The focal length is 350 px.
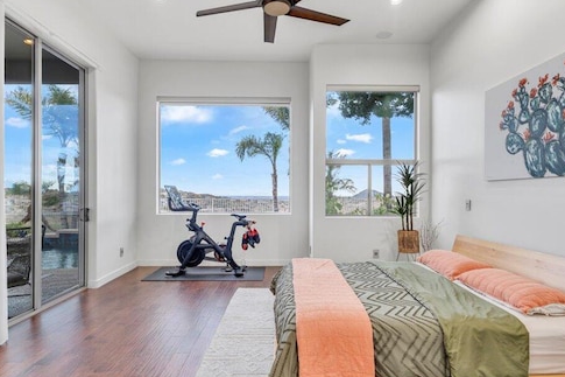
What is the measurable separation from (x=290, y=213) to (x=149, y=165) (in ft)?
7.82

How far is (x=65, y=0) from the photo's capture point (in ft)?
11.7

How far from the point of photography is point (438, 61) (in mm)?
4501

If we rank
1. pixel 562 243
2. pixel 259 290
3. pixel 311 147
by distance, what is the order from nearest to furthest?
pixel 562 243, pixel 259 290, pixel 311 147

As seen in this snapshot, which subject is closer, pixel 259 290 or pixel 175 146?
pixel 259 290

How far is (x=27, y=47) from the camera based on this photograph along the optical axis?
324 cm

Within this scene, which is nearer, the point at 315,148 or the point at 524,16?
the point at 524,16

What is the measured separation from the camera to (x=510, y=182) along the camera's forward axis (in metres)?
3.08

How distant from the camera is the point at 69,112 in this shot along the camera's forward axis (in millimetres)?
3991

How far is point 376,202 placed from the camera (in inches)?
194

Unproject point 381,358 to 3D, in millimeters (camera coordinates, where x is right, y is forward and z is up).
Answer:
(546, 1927, -935)

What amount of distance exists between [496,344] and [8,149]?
12.9ft

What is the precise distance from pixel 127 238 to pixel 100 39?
2.75 metres

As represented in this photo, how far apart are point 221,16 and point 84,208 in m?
2.82

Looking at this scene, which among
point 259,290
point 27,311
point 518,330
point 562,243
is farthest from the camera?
point 259,290

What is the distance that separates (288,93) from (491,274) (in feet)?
12.8

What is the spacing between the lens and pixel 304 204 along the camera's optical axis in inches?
218

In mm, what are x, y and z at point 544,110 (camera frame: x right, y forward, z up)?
(2045, 2685, 611)

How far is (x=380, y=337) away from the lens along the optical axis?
1.95 meters

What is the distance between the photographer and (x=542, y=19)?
2732mm

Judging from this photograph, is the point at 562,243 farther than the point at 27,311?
No

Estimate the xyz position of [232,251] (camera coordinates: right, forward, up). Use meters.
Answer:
(-0.79, 5.47, -0.98)

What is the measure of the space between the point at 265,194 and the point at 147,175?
1.90 metres
